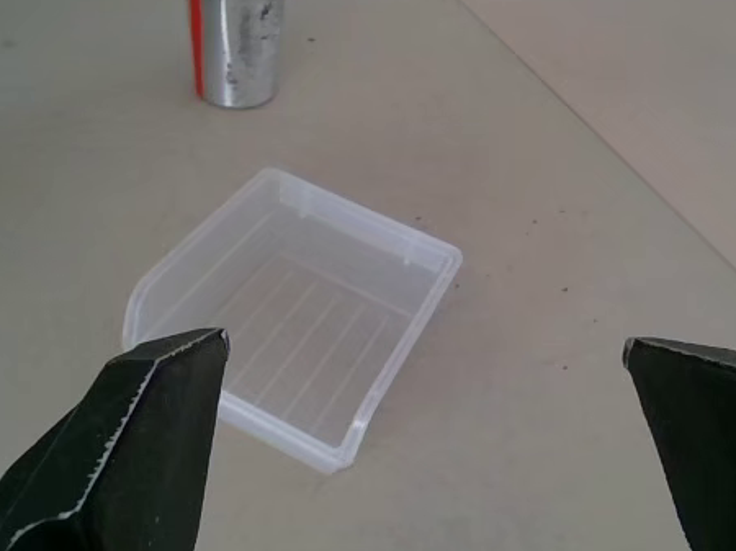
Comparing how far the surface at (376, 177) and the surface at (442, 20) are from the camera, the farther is the surface at (442, 20).
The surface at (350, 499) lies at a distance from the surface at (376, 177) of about 198 millimetres.
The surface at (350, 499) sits 246 millimetres from the camera.
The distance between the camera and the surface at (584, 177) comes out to 415 millimetres.
